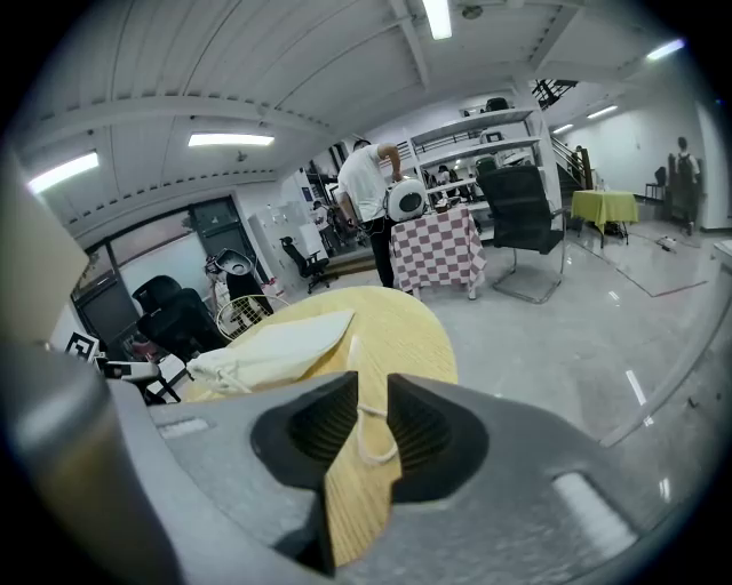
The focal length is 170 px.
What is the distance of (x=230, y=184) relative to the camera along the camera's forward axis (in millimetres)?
2754

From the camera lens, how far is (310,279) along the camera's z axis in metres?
3.883

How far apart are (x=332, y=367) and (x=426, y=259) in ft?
4.396

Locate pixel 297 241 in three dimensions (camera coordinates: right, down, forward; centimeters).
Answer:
(-170.6, -109.9, 384.5)

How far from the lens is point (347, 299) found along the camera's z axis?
45.0cm

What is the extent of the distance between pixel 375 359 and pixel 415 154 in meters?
2.942

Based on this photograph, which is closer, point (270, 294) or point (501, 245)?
point (501, 245)

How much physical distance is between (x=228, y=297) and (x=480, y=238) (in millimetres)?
4354

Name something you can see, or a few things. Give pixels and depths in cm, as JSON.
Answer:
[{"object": "person", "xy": [366, 189], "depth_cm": 153.9}, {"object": "checkered table", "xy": [435, 253], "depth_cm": 136.2}]

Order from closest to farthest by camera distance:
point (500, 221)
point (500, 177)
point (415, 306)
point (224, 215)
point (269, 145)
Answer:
1. point (415, 306)
2. point (500, 177)
3. point (500, 221)
4. point (269, 145)
5. point (224, 215)

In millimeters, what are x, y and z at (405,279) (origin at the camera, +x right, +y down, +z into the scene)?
(321, -81, 1562)

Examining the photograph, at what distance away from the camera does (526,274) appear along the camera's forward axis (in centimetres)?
139.7

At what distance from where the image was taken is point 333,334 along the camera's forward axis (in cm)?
30.5

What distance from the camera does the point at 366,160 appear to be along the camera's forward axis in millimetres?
1429

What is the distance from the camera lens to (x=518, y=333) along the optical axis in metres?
0.951

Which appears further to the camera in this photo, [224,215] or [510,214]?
[224,215]

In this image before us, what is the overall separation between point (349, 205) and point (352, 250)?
9.923ft

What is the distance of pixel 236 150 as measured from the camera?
212.0 cm
